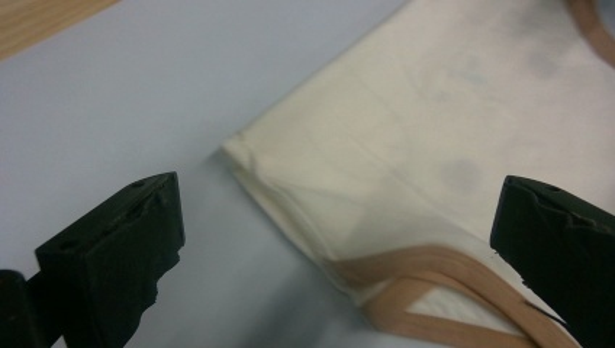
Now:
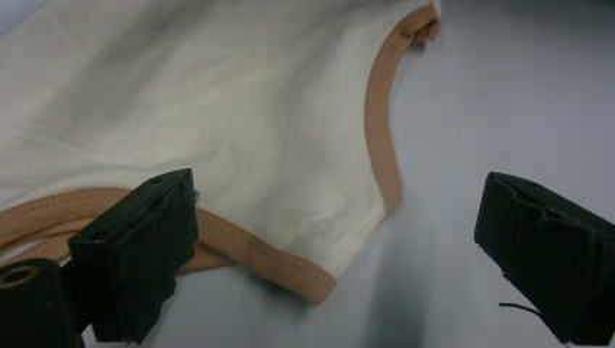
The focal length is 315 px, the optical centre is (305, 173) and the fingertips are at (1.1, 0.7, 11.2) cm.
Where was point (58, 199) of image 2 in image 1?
[420, 249]
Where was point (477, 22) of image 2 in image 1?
out of view
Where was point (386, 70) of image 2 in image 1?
out of view
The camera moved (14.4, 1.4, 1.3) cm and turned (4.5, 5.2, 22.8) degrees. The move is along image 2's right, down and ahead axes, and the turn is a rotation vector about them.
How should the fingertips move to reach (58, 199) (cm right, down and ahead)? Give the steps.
In image 1: (420, 249)
Lens distortion: small
Without the rotation = (420, 249) rotated by (-4.5, -5.2, -22.8) degrees = (415, 228)
Disparity in x = 415 - 58 = 357 px
Pixels from centre = 415 - 305 = 110 px
Depth = (focal length * move right - pixels from centre * move ahead) / disparity = (315 * 14.4 - 110 * 1.3) / 357 = (4536 - 143) / 357 = 4393 / 357 = 12.3 cm
Right of the camera: about -9.8 cm
Down from the camera: about 1.0 cm
From the fingertips = (right, down, depth) - fingertips = (-9.8, 1.0, 12.3) - (1.1, 0.7, 11.2) = (-10.9, 0.3, 1.1) cm
Between the fingers? no
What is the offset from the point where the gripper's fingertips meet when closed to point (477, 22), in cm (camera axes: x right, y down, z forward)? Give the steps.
In image 1: out of view, so can't triangulate
Depth by eye: about 19.9 cm
Right of the camera: about 11.0 cm
Down from the camera: about -9.7 cm
From the fingertips = (right, down, depth) - fingertips = (11.0, -9.7, 19.9) - (1.1, 0.7, 11.2) = (9.9, -10.4, 8.7) cm
Between the fingers? no
